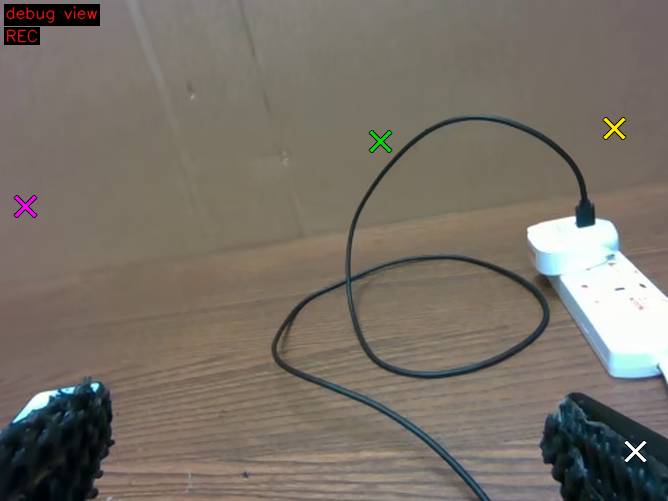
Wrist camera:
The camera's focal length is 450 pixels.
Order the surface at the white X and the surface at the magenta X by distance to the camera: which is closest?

the surface at the white X

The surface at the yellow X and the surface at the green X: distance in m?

around 0.287 m

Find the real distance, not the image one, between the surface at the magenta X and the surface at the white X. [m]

around 0.834 m

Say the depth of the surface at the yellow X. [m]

around 0.546 m

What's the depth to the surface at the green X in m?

around 0.591 m

